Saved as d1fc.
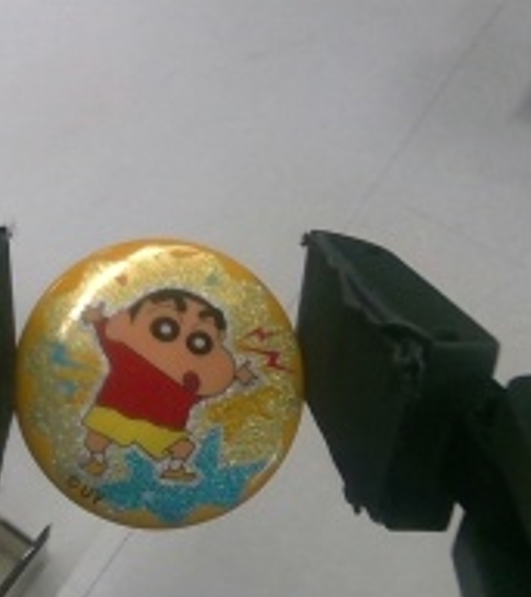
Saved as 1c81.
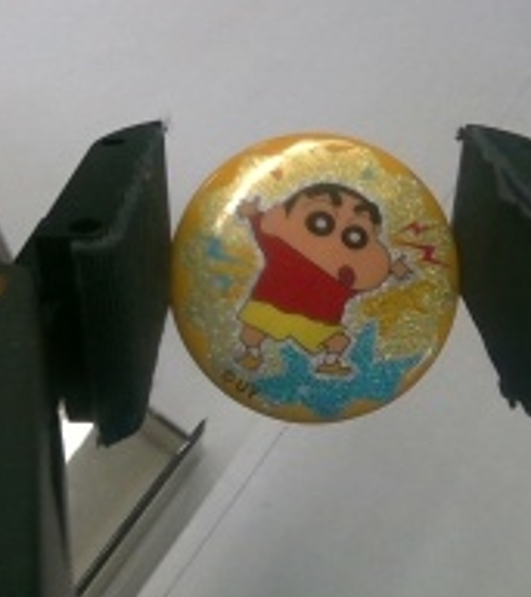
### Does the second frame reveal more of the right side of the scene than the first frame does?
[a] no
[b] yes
[a]

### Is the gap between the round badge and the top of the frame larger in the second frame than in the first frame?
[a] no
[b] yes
[a]

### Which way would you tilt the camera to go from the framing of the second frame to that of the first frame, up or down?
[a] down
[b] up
[b]

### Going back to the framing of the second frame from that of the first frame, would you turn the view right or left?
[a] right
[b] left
[b]

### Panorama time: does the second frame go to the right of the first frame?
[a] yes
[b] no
[b]

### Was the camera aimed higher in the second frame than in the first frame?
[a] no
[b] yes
[a]

